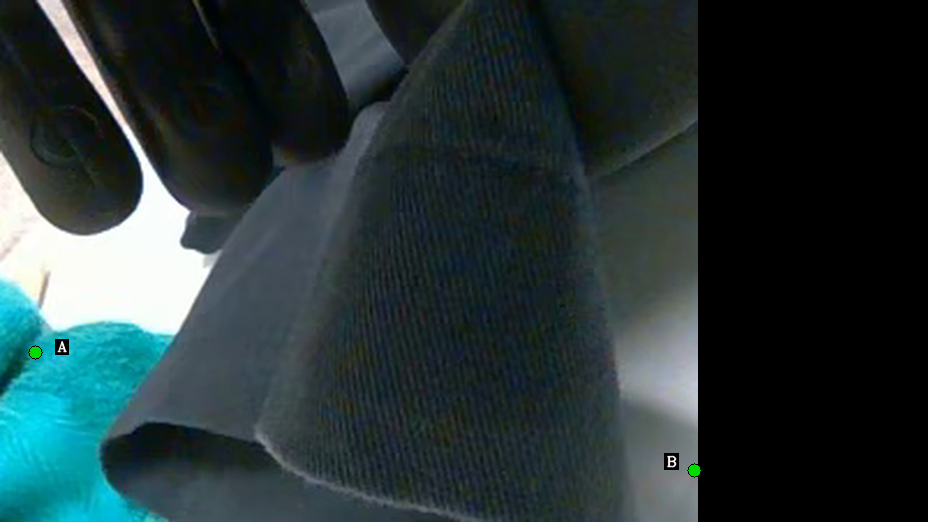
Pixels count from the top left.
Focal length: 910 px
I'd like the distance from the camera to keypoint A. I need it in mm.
Around 361 mm.
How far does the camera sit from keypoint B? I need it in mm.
Around 175 mm.
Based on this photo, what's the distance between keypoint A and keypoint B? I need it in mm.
Around 266 mm.
